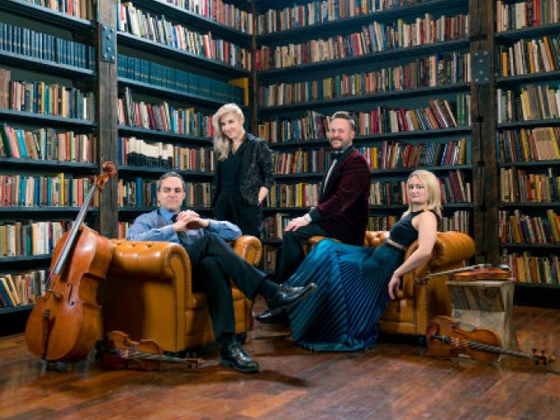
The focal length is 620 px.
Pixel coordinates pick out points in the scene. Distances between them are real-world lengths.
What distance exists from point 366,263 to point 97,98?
7.91ft

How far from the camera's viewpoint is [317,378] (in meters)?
2.79

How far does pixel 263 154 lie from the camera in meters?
4.12

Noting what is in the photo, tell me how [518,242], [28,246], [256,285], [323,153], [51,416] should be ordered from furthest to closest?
1. [323,153]
2. [518,242]
3. [28,246]
4. [256,285]
5. [51,416]

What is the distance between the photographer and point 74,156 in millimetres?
4405

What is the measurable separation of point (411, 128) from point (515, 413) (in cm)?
353

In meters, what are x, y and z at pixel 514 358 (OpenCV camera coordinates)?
(1.17, 0.74, 3.10)

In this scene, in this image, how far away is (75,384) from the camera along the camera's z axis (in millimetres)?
2717

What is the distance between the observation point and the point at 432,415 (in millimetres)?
2249

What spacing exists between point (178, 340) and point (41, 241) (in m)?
1.62

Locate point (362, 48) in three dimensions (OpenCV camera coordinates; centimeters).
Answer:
(76, -149, 571)

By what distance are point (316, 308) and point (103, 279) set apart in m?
1.16

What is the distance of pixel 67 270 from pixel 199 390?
0.86m

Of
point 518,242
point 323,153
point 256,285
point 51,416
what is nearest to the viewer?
point 51,416

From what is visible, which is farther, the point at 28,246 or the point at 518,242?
the point at 518,242

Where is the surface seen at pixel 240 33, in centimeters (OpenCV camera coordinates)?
(-39, -175, 613)

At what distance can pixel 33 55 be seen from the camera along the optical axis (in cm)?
417

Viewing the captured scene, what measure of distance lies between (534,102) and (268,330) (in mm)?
2797

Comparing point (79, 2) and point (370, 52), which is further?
point (370, 52)

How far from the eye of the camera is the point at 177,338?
9.93ft

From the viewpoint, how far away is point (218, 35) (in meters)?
6.23

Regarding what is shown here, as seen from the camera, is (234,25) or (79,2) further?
(234,25)

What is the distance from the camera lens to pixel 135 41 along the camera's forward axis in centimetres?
495
